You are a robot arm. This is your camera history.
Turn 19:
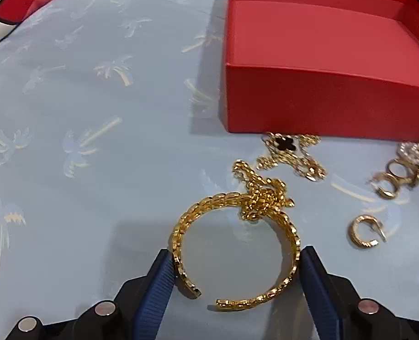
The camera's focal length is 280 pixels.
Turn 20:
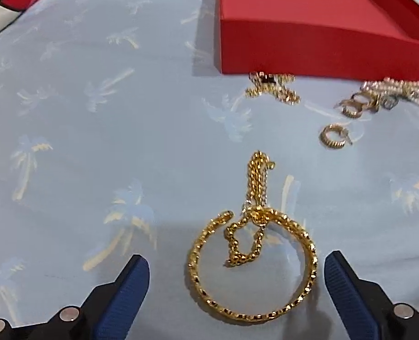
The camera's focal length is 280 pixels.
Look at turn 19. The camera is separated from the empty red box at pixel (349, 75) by 126 mm.
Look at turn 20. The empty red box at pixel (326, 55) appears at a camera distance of 188 mm.
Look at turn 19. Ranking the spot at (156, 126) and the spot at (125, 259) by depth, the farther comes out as the spot at (156, 126).
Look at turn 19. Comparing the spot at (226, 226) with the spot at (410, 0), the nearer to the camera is the spot at (226, 226).
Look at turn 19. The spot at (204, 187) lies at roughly 150 mm from the camera.
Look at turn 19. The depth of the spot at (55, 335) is 68 mm.
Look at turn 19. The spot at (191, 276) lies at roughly 122 mm from the camera.
